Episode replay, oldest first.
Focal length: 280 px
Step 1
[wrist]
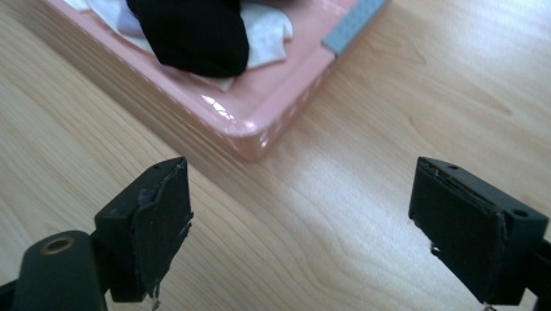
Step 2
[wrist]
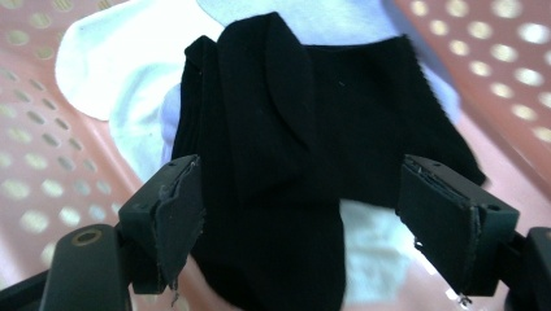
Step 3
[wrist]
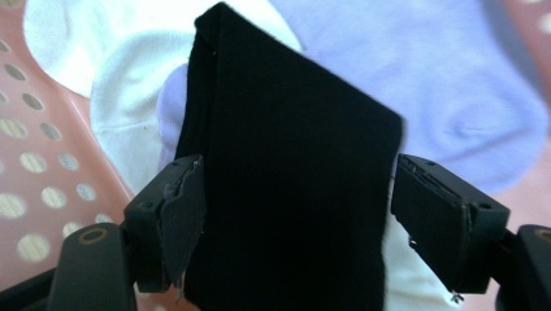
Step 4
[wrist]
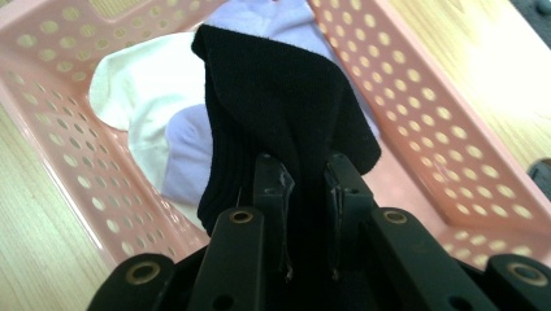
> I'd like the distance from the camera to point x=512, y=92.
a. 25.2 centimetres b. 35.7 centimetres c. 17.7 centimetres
a
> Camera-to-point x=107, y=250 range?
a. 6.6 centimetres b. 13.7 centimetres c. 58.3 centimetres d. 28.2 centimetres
b
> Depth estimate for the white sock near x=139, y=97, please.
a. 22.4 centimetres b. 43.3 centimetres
a
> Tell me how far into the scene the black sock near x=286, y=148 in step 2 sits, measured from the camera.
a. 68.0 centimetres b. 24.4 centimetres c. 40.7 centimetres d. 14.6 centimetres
d
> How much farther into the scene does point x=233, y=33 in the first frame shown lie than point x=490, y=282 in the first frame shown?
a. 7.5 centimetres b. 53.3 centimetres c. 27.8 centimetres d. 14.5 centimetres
d
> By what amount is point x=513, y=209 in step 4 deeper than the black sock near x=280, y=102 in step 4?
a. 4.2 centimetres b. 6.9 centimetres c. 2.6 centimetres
b
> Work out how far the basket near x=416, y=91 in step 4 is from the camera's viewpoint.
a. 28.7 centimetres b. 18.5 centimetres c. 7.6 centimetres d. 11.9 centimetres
b
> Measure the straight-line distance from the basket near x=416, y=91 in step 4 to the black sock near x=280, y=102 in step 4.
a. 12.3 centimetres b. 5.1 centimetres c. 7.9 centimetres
a
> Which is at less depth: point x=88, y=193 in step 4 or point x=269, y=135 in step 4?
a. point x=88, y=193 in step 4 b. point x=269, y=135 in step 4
b
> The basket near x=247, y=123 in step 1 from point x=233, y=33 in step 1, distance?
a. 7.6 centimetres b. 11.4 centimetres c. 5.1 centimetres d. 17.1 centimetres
b
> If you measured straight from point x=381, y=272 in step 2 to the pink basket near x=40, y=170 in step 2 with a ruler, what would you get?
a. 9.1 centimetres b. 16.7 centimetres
b
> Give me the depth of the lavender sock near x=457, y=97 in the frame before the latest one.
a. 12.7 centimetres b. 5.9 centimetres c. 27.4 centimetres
a
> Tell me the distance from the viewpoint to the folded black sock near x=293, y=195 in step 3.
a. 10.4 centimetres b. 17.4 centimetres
a
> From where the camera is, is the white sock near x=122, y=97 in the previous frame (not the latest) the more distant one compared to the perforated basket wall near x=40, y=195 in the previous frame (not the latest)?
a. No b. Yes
b
